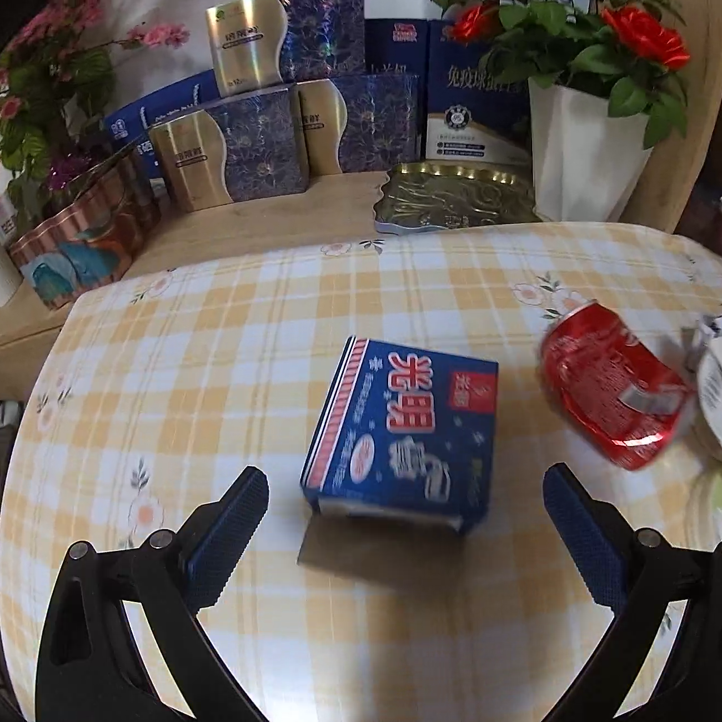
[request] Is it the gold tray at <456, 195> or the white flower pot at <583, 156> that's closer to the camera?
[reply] It's the white flower pot.
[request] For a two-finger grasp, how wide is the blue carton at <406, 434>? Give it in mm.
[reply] It's about 80 mm across.
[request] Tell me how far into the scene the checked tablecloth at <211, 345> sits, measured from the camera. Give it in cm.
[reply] That's 22.8 cm.
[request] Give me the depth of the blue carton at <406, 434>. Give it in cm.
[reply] About 15.0 cm.
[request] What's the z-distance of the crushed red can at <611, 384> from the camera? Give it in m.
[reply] Looks like 0.170 m.
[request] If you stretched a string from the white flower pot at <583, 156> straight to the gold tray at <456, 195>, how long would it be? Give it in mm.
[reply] I'd say 188 mm.
